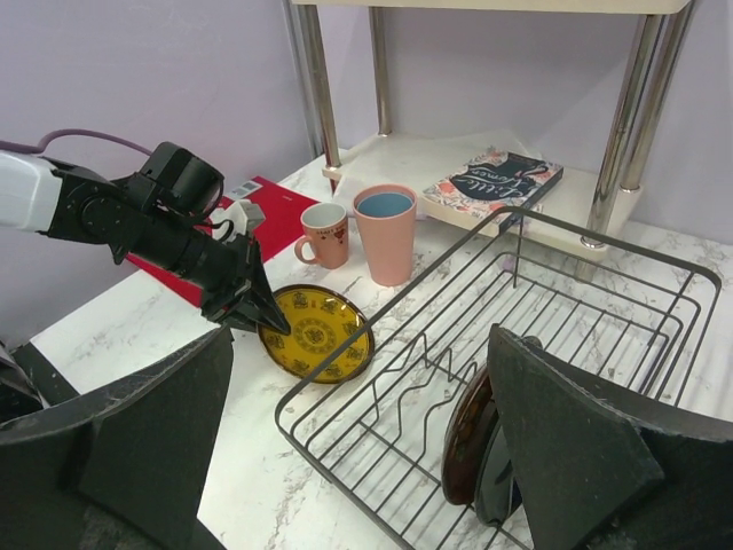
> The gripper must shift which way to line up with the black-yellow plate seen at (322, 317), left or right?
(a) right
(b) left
b
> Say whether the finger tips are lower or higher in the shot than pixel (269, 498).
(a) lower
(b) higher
b
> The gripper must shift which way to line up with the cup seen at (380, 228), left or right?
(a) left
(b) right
b
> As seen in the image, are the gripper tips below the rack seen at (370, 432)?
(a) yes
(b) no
b
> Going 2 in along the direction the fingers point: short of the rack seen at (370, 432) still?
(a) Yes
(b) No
a
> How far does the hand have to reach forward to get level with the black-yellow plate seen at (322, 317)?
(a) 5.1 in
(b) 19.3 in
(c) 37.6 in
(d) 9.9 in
d
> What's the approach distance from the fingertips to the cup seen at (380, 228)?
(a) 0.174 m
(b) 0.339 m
b
